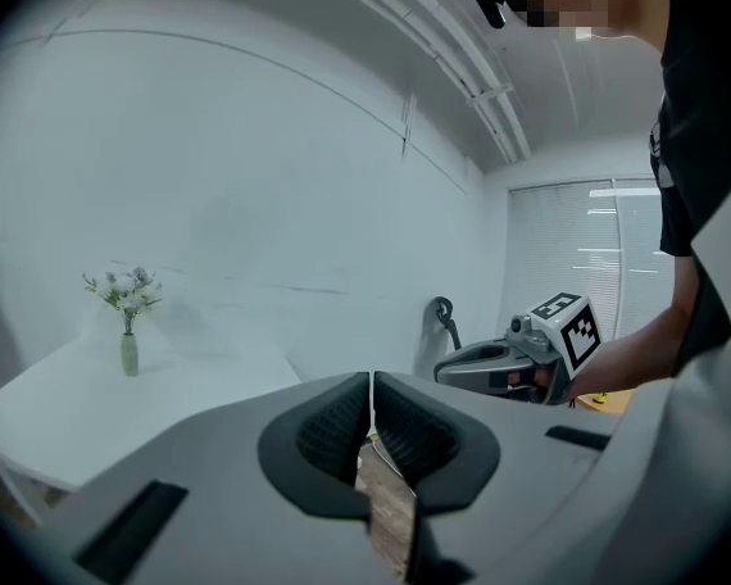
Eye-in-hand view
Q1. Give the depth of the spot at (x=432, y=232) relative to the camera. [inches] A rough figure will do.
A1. ~60 in.

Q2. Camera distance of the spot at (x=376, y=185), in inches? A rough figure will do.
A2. ~45 in.

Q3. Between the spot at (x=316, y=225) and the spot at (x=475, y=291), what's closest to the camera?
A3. The spot at (x=316, y=225).

